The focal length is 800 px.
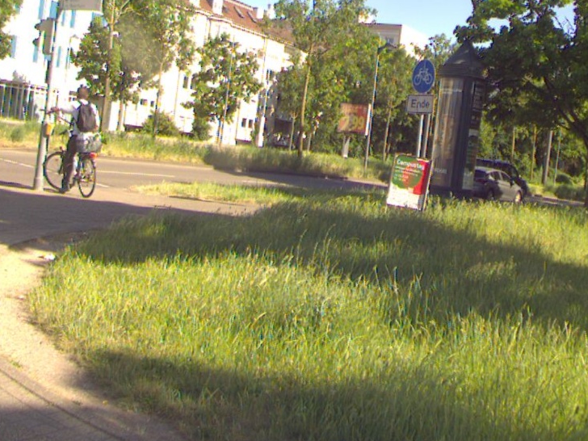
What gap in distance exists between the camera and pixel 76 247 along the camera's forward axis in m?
8.34

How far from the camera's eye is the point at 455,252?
32.1ft

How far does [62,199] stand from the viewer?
1336 centimetres

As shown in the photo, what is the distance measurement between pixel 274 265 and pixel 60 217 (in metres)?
4.54

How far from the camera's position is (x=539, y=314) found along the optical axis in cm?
626

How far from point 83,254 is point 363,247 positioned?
124 inches

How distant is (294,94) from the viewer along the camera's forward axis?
47078 millimetres

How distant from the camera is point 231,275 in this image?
671cm

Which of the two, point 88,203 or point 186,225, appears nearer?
point 186,225

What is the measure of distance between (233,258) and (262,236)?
153cm

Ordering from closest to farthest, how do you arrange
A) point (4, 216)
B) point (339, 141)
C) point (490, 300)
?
point (490, 300)
point (4, 216)
point (339, 141)

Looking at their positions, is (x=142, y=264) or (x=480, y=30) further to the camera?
(x=480, y=30)

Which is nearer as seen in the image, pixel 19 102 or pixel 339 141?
pixel 19 102

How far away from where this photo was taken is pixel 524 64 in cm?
2617

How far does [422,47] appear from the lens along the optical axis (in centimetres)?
4108

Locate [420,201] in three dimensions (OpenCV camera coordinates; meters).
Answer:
(2.20, -0.33, 13.76)

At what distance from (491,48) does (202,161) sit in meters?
11.4

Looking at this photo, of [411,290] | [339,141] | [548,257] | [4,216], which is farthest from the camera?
[339,141]

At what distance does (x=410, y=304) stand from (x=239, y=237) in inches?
98.3

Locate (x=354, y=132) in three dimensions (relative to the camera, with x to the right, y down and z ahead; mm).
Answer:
(5905, -8027, 75292)

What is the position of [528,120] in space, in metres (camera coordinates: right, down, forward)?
(9.01, -3.69, 30.03)

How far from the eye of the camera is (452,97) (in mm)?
25290

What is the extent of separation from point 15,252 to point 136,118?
2701 inches
